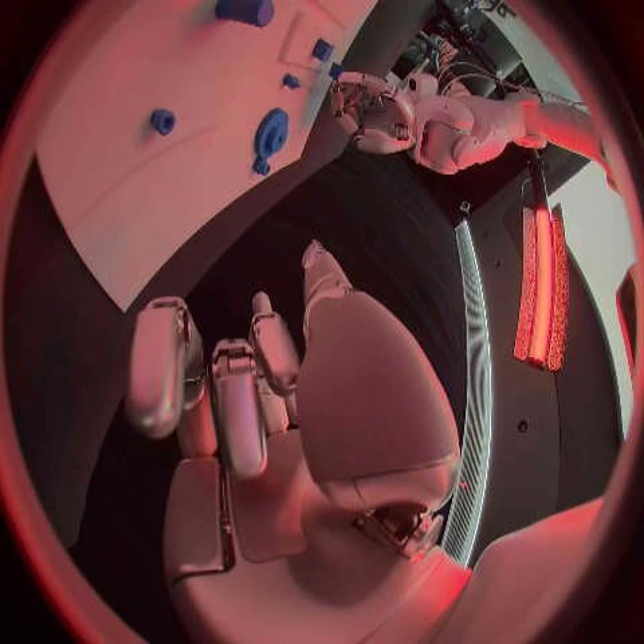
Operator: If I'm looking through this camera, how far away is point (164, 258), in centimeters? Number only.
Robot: 16.0
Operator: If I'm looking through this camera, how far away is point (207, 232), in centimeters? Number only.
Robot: 22.7
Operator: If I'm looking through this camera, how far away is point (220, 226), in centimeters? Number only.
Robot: 25.2
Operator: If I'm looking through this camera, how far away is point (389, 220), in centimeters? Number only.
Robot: 114.6
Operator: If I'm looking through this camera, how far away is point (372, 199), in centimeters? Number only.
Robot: 112.4
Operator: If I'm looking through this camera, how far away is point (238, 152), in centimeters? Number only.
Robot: 17.1
